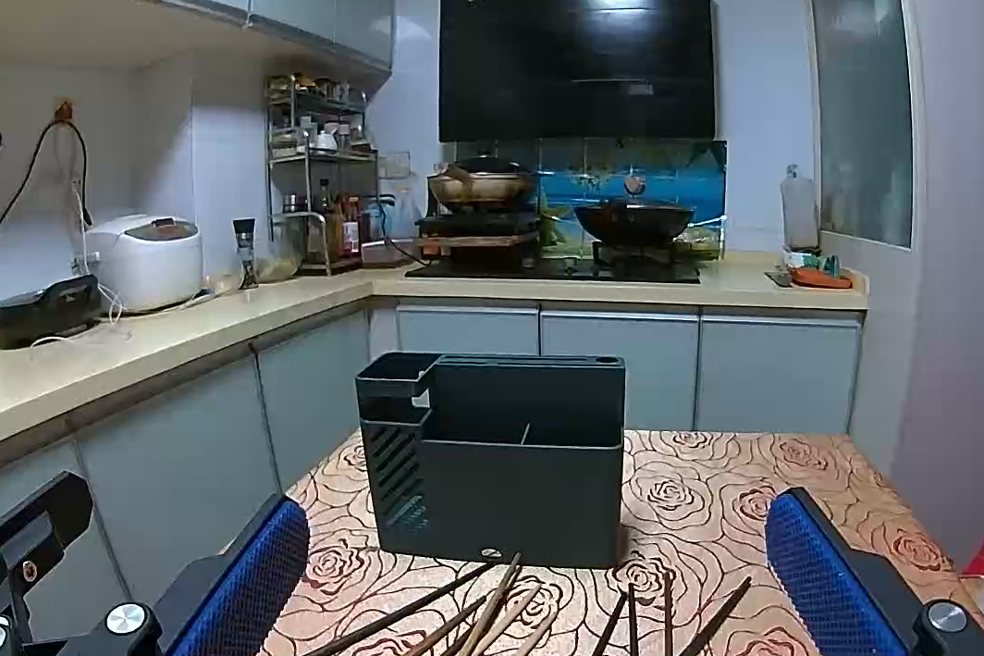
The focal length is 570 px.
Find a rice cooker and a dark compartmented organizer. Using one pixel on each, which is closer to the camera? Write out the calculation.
Rice cooker: at (143, 258), depth ≈ 99.3 cm
Dark compartmented organizer: at (487, 454), depth ≈ 42.6 cm
Comparison: 42.6 < 99.3
Answer: dark compartmented organizer
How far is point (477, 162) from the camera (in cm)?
149.3
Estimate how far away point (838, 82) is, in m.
1.277
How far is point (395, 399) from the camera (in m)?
0.432
